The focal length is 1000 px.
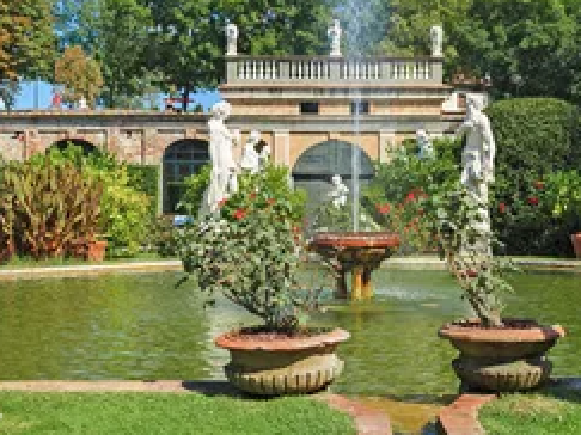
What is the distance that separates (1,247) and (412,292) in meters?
7.40

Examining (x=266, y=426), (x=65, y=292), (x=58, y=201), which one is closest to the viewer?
(x=266, y=426)

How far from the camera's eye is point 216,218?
6993 millimetres

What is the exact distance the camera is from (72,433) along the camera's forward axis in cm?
472

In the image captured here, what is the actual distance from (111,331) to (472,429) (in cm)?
481

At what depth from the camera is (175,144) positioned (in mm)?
30263

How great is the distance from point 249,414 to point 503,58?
29634mm

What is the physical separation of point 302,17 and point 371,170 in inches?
410

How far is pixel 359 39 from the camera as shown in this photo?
3841cm

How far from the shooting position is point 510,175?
18.2 m

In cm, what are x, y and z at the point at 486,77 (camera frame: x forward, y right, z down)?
(3454, 685, -488)

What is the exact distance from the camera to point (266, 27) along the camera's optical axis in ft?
123

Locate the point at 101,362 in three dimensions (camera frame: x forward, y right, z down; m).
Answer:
(7.47, -1.39, 1.07)

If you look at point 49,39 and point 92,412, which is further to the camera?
point 49,39

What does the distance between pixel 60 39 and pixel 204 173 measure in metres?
29.8

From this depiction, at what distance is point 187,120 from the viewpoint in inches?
1179

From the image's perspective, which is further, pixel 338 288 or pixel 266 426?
pixel 338 288

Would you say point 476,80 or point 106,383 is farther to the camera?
point 476,80

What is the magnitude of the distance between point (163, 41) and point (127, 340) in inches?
1231

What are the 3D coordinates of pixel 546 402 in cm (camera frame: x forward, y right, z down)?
(533, 138, 100)

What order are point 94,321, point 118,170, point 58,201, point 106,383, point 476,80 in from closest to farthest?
point 106,383 → point 94,321 → point 58,201 → point 118,170 → point 476,80

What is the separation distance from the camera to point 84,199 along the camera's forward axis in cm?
1615

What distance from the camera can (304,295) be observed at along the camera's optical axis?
617 centimetres
